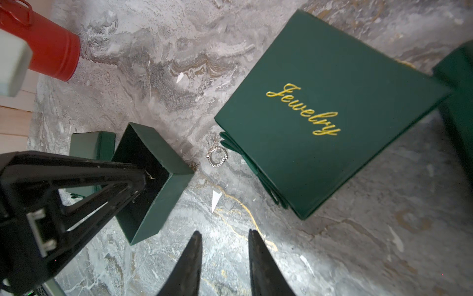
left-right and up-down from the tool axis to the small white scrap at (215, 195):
0.012 meters to the left, 0.021 meters down.
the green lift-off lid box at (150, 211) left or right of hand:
Left.
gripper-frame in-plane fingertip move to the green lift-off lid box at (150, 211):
0.071 meters to the left, 0.030 meters down.
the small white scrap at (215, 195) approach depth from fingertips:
0.058 meters.
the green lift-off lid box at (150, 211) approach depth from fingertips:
0.048 meters.
